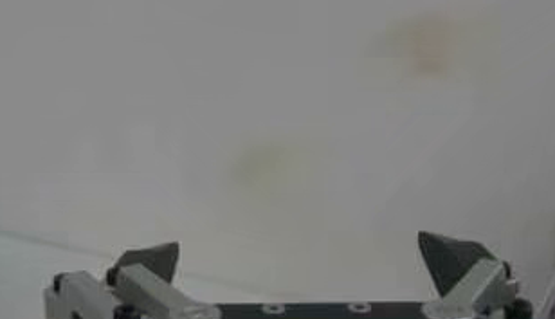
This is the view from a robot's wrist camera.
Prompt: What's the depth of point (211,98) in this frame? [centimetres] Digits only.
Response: 66.6

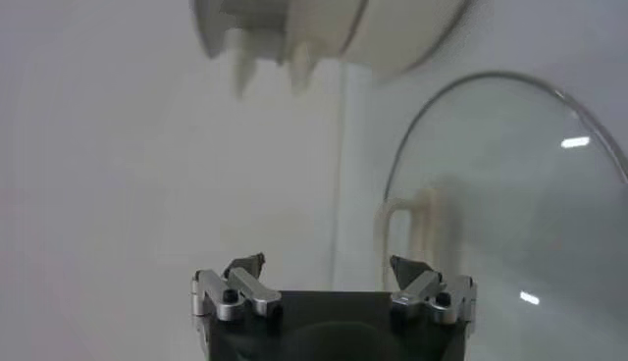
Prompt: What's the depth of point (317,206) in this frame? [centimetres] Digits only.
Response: 64.3

